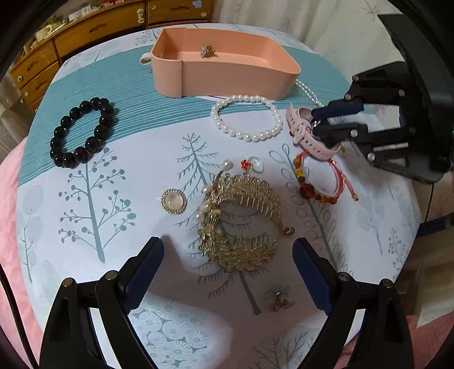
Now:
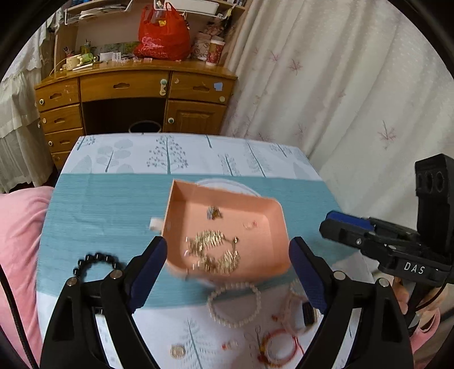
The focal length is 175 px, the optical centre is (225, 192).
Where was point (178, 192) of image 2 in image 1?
[168, 41]
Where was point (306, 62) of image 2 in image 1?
out of view
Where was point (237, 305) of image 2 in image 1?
[250, 118]
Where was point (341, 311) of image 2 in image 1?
on the gripper
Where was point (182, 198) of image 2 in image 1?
[173, 48]
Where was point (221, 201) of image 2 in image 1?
[213, 43]
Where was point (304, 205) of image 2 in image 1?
[303, 62]
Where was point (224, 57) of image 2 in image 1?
out of view
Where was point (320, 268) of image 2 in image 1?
on the gripper
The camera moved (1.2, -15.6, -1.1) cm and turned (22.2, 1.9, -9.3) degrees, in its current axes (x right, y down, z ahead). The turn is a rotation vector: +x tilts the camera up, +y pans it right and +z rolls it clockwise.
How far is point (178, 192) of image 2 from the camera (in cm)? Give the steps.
Match in image 1: (168, 41)
Lens distortion: too large to triangulate
Depth ≈ 26.1 cm
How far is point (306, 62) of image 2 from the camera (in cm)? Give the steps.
Match in image 1: out of view, so can't triangulate
Depth ≈ 44.7 cm
